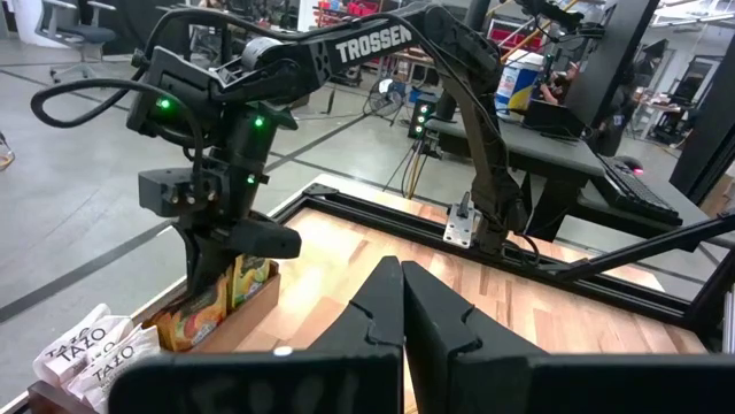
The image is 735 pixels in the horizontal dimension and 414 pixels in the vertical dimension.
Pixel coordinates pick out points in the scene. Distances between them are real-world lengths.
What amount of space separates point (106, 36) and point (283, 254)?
4318 mm

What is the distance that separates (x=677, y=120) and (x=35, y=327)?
5870 mm

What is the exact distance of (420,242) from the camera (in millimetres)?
697

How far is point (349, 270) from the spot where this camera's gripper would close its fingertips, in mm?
483

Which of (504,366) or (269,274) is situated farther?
(269,274)

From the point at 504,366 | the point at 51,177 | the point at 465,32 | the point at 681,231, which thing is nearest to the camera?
the point at 504,366

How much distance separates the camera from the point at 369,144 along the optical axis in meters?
3.760

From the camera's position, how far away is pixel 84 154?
2516 mm

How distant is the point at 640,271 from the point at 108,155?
9.933 feet

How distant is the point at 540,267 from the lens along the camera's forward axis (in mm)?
661

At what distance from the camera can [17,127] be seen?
266.3 cm

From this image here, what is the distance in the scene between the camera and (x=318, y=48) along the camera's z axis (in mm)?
364

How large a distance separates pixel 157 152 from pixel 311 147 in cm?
122.7

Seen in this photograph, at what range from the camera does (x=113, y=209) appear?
2018mm

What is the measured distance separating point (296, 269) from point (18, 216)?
2072 millimetres

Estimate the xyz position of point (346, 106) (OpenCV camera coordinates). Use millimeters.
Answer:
(-307, -1301, 4658)

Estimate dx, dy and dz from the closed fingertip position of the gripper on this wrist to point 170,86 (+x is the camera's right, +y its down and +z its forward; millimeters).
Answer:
(-184, -126, 211)

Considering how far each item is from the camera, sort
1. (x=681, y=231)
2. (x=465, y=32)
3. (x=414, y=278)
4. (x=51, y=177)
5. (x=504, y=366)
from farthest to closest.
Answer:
(x=51, y=177) > (x=681, y=231) > (x=465, y=32) > (x=414, y=278) > (x=504, y=366)

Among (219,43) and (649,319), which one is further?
(219,43)

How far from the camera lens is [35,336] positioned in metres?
1.274

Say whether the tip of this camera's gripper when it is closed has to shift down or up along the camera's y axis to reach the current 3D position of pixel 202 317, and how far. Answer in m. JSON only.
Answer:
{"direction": "down", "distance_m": 0.090}

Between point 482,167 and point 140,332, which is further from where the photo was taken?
point 482,167

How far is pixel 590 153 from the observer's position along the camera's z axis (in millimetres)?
932

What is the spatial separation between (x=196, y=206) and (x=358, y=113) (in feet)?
14.471

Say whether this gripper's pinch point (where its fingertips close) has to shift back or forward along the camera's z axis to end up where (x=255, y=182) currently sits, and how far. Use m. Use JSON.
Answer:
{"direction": "forward", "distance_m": 0.270}

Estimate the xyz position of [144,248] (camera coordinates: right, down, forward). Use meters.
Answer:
(-1.088, 0.185, 1.772)

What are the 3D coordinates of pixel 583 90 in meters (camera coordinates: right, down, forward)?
(0.551, -0.310, 0.953)
